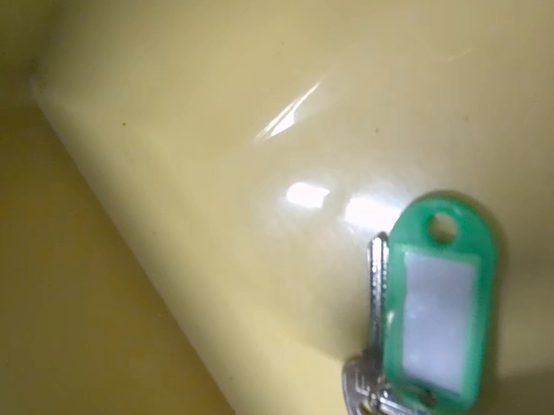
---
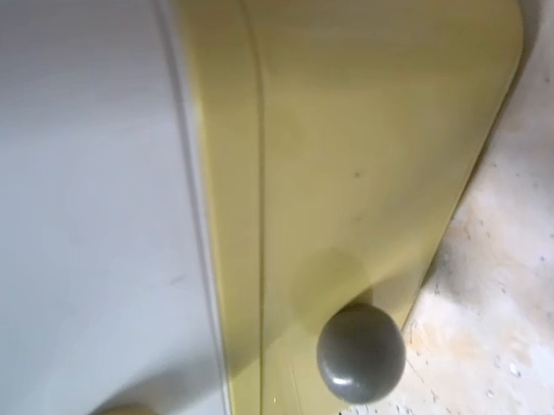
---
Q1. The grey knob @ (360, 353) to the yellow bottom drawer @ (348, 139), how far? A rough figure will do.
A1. 0.06 meters

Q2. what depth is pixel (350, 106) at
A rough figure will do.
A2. 0.07 meters

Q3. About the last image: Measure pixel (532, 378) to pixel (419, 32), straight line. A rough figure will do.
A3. 0.09 meters

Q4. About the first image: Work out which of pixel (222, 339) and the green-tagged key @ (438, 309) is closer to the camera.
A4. the green-tagged key @ (438, 309)

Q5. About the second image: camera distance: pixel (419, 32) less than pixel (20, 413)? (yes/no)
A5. yes

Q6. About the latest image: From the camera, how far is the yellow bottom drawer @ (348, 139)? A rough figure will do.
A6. 0.08 meters

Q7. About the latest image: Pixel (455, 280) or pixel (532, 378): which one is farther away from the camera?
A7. pixel (455, 280)

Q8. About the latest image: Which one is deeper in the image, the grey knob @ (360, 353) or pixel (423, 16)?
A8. the grey knob @ (360, 353)

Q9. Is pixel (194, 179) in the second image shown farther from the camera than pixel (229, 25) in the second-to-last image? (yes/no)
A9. no

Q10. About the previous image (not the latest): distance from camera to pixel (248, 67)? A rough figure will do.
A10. 0.10 meters

